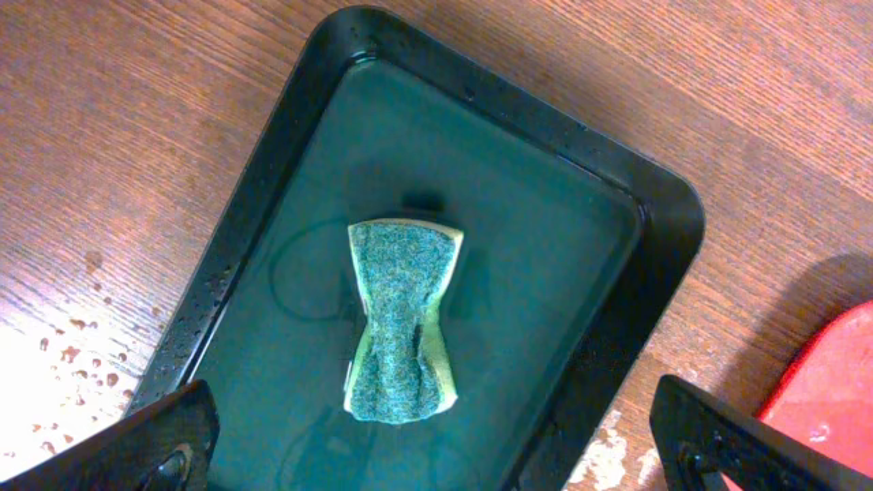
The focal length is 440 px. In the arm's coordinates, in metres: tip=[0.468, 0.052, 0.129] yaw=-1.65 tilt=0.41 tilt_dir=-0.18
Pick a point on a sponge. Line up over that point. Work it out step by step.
Sponge: at (404, 250)
Spot straight below the gripper: (424, 308)
Offset right in the image ≈ -0.010 m
Offset up in the image ≈ 0.027 m
Image right, in the arm's axes = (cos(yaw), sin(yaw)) = (cos(-1.65), sin(-1.65)) = (-0.079, -0.997)
Image up, in the arm's axes = (-sin(yaw), cos(yaw)) = (0.997, -0.079)
Move = offset right * image right + offset up * image up = -0.010 * (-0.079, -0.997) + 0.027 * (0.997, -0.079) = (0.028, 0.008) m
Goal = tip + move = (0.468, 0.052) + (0.028, 0.008) = (0.496, 0.060) m
Distance to move = sqrt(0.028^2 + 0.008^2) = 0.029 m
Lined up to begin with (within 0.02 m)? 0.029 >= 0.02, so no
